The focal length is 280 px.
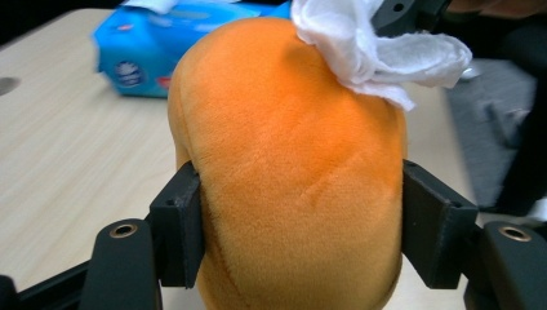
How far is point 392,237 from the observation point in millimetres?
78

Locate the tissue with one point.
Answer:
(368, 44)

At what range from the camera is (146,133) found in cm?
27.2

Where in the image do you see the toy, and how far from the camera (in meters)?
(290, 160), 0.072 meters

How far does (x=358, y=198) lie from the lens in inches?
2.85

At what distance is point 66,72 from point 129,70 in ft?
0.468

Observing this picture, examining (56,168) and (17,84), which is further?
(17,84)

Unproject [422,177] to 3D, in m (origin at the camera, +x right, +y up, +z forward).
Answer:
(0.042, -0.006, 0.080)

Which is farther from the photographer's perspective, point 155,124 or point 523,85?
point 523,85

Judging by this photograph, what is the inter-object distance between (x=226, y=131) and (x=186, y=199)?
0.067ft

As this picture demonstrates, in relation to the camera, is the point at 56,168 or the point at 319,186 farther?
the point at 56,168

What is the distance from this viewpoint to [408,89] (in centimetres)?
30.5

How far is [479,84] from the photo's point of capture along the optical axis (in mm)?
1353

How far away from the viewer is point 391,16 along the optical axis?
85mm

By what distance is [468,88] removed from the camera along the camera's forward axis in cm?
133.7

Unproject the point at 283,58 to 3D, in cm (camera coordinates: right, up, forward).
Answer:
(0.3, 2.8, 8.1)

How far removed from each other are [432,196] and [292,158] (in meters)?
0.037

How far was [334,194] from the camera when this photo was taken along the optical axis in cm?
7.1
